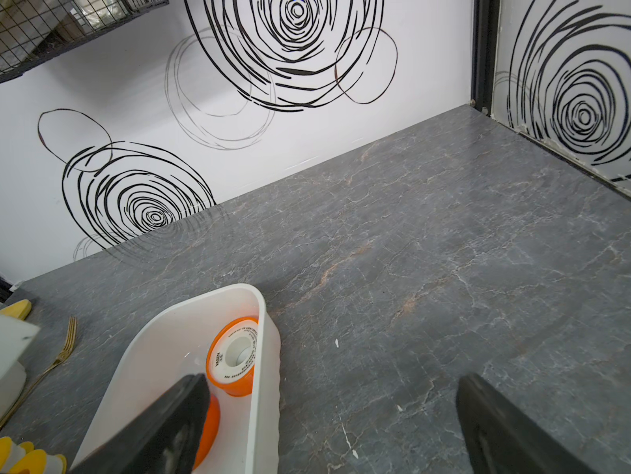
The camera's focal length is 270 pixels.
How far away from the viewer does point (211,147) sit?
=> 57.0cm
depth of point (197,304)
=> 31.0cm
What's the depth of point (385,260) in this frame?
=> 33.0cm
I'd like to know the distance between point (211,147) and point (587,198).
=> 61.2cm
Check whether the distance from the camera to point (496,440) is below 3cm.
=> no
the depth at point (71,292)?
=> 57.2cm
